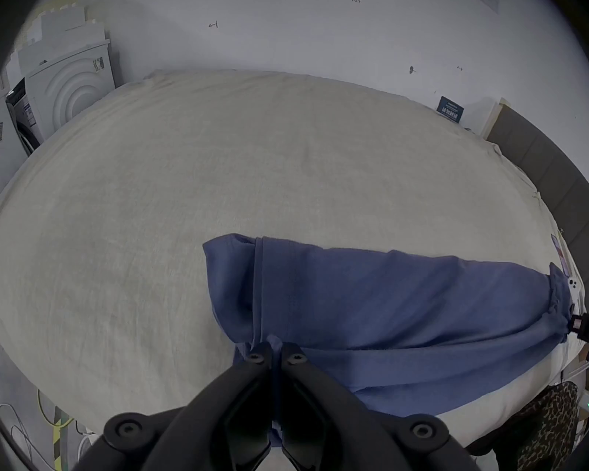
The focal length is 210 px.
The spot at (234, 157) sits 23.2 cm from the camera.
Looking through the camera, the spot at (261, 231) is about 17.0 cm away.
Of the spot at (106, 272) and the spot at (437, 164), the more remote from the camera is the spot at (437, 164).
The distance of the spot at (437, 164) from the spot at (234, 157) is about 36.2 cm.
The spot at (383, 114) has a depth from the camera of 46.0 cm.
Judging by eye, the spot at (256, 437) is 6.2 cm from the camera.
A string stretched from the spot at (256, 437) to the spot at (106, 272) would measure 16.4 cm.
The distance of the spot at (410, 367) from the spot at (383, 114) is about 55.5 cm.
